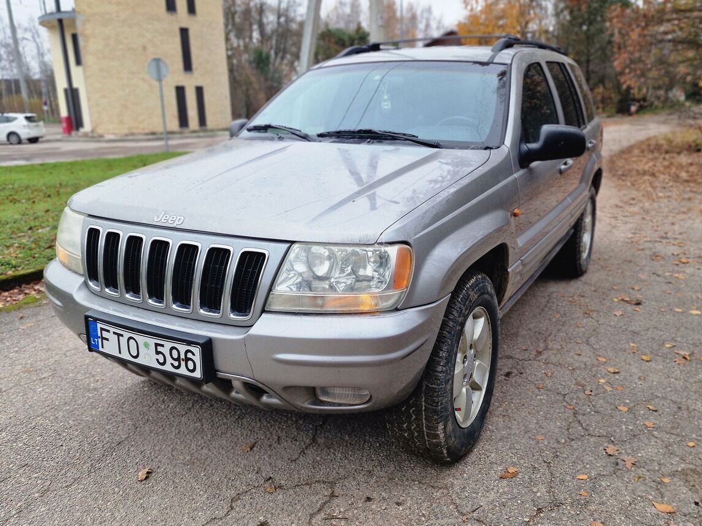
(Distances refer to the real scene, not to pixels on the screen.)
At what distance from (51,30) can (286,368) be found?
3800 centimetres

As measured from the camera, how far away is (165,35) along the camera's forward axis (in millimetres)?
32692

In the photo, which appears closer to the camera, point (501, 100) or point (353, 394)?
point (353, 394)

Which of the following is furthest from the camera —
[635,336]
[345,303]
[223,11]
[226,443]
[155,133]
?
[223,11]

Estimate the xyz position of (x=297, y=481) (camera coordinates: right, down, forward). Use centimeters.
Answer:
(-23, 96, 259)

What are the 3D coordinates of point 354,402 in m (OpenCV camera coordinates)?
(0.02, 0.53, 2.22)

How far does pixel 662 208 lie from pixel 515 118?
254 inches

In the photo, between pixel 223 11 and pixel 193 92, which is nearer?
pixel 193 92

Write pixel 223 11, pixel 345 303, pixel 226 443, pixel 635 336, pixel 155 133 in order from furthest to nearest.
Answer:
pixel 223 11
pixel 155 133
pixel 635 336
pixel 226 443
pixel 345 303

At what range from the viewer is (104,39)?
31.2m

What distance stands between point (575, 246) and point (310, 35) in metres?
6.07

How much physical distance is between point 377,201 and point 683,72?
49.0 feet

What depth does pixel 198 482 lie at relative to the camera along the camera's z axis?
260 centimetres

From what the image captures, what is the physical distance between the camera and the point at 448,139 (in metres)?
3.11

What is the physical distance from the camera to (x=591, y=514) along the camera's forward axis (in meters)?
2.32

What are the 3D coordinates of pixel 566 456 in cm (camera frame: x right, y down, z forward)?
(102, 91, 270)

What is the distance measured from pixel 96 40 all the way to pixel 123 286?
3350cm

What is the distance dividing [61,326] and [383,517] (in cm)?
310

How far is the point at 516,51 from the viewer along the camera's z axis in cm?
375

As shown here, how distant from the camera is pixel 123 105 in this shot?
3233cm

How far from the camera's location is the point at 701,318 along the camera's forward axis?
14.1 ft

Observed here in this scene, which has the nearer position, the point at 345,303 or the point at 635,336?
the point at 345,303

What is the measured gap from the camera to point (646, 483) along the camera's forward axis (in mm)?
2488
